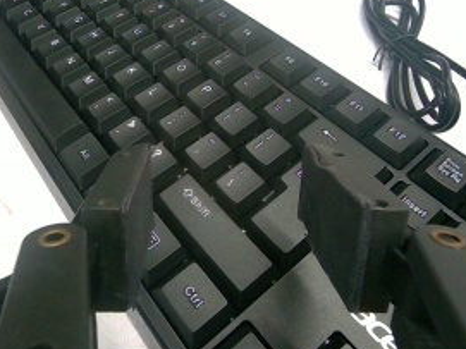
shallower of the keyboard and the Shift key seen at [241, 269]	Shift key
width of the Shift key seen at [241, 269] in scene (centimetres)	2
true length of the Shift key seen at [241, 269] (centimetres)	5
